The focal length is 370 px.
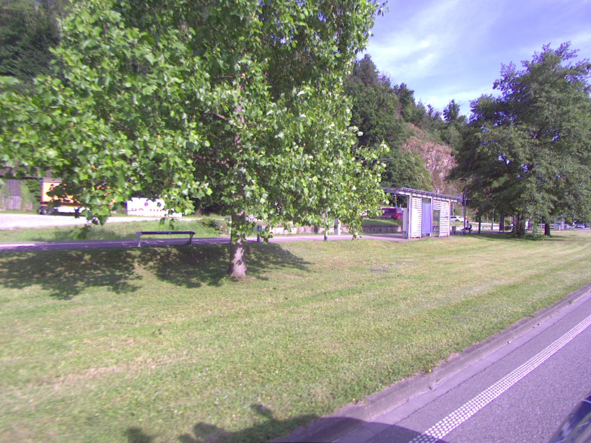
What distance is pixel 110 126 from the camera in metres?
6.46

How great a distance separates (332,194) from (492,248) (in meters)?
14.7

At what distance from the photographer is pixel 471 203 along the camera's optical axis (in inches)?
1225

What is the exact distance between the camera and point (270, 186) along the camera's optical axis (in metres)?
6.97

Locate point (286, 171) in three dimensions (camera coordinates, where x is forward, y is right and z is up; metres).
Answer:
(7.36, -0.18, 0.97)

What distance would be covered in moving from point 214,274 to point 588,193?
27085 millimetres

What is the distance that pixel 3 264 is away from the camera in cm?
810

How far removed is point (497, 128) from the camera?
25958mm

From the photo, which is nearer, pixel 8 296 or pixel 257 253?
pixel 8 296

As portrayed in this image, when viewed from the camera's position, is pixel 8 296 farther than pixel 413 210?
No

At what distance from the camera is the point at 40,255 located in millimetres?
8798

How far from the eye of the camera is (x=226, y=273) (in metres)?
8.89

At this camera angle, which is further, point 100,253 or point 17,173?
point 100,253

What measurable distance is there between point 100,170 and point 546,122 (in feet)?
106

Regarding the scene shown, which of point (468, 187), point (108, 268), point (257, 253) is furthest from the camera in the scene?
point (468, 187)

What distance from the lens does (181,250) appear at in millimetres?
11311

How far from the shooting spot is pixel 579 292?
7190 mm

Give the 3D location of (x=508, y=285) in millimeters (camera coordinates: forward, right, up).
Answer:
(7897, 4610, -1339)

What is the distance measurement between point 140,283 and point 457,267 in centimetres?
907

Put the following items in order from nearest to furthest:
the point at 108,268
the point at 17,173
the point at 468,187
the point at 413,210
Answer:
the point at 17,173 → the point at 108,268 → the point at 413,210 → the point at 468,187

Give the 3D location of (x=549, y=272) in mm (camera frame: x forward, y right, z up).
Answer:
(9702, 6741, -1315)

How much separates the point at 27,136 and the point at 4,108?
1.41 meters

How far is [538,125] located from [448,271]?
70.2 feet
